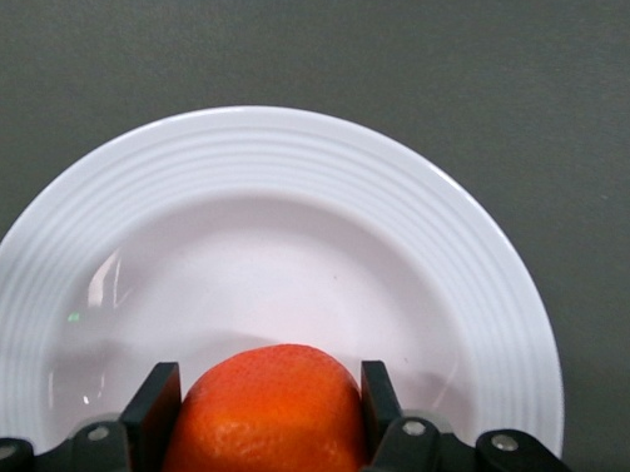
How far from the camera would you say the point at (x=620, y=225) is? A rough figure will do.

Approximately 20 cm.

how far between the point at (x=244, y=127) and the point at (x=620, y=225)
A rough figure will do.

Approximately 16 cm.

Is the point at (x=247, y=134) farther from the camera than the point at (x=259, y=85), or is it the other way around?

The point at (x=259, y=85).

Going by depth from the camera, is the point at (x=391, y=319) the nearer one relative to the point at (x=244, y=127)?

No.

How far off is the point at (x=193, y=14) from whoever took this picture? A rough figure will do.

Approximately 20 cm.

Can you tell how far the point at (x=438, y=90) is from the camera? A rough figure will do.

Approximately 20 cm.

